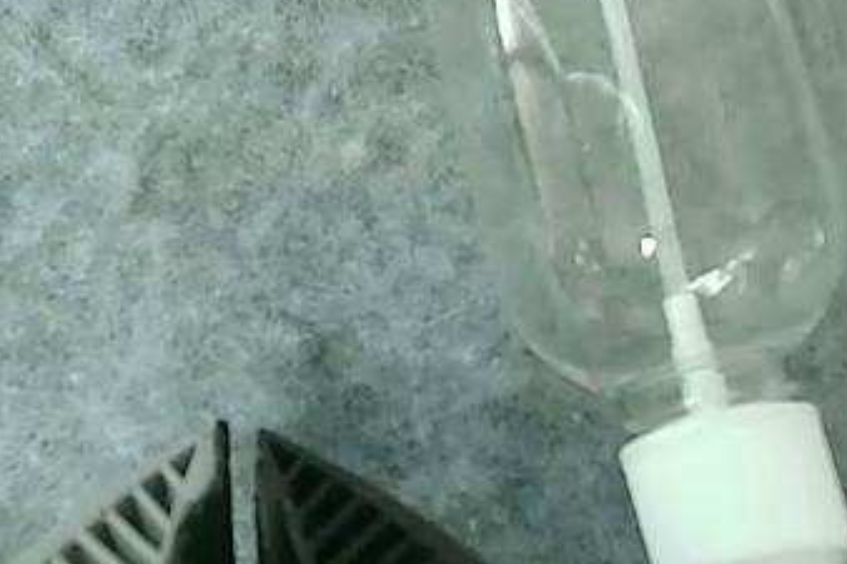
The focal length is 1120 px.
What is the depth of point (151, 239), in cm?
16.7
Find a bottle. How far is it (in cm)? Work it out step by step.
Pixel: (625, 78)
Edge pixels: (505, 292), (841, 200)
Size in the image = √((841 − 505)² + (292 − 200)²) = 348 px
Physical size ≈ 4.6 cm
Depth = focal length × physical size / size in the image = 1120 × 4.6 / 348 = 14.8 cm
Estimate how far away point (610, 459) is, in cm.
15.7
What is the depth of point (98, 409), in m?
0.164
